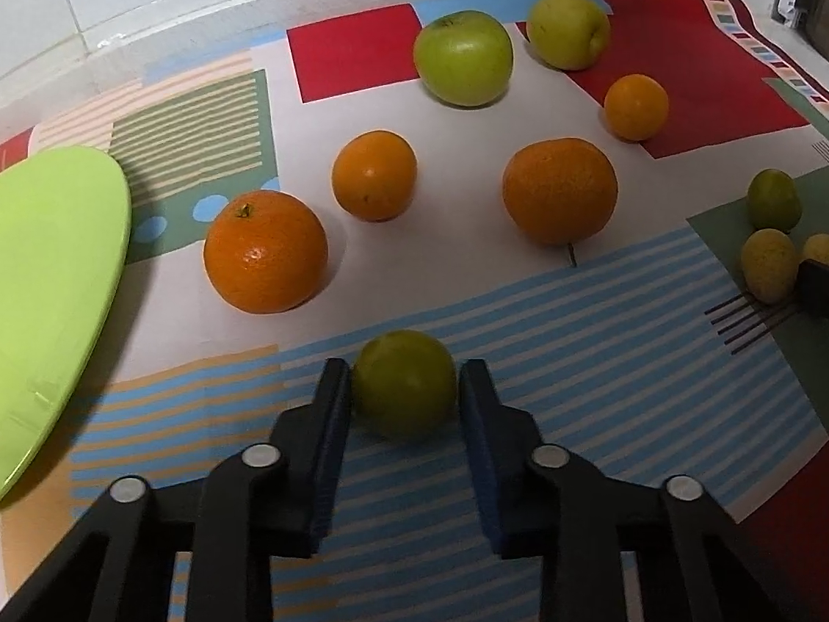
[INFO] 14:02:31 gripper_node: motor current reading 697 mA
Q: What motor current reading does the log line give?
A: The motor current reading is 697 mA.
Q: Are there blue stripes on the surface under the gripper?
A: Yes, there are blue stripes on it.
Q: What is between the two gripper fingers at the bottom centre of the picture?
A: It is a round, dull green fruit.
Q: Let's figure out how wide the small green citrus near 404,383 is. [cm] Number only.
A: 2.7
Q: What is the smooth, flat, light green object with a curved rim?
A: A plate or shallow dish
